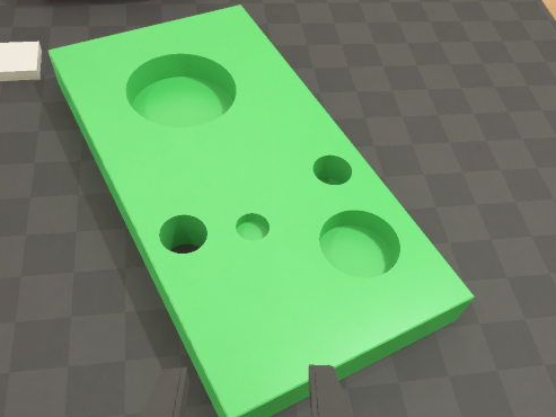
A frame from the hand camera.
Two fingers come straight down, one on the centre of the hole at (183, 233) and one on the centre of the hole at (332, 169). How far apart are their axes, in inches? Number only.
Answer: 3
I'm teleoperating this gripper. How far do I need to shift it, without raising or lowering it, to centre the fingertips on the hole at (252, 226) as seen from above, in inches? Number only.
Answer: 3
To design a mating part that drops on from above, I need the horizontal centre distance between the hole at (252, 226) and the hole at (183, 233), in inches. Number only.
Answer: 1
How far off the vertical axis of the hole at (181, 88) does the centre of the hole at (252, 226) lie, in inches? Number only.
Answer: 3
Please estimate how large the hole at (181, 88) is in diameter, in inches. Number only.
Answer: 2
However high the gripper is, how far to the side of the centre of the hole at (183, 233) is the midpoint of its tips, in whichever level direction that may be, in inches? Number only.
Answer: 3
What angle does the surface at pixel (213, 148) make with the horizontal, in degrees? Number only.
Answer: 0
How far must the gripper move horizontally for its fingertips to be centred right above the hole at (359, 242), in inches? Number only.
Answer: 3
